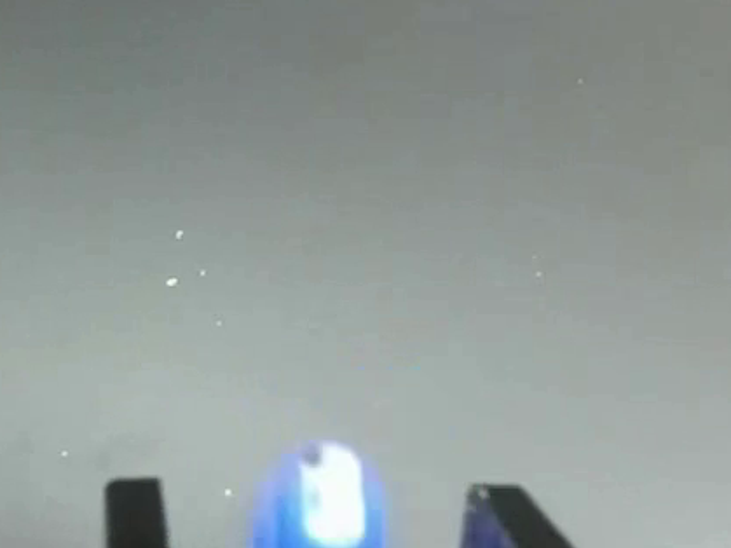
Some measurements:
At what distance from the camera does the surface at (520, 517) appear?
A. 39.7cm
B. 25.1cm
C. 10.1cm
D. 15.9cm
D.

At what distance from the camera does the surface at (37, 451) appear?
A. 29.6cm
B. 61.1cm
A.

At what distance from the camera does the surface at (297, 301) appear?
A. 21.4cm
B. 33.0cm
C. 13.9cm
B.

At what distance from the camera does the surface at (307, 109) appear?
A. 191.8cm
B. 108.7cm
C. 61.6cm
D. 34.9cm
D.

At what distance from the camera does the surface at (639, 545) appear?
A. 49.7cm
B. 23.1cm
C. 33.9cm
C.

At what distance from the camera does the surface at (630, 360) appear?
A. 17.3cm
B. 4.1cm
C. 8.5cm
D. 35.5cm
D.

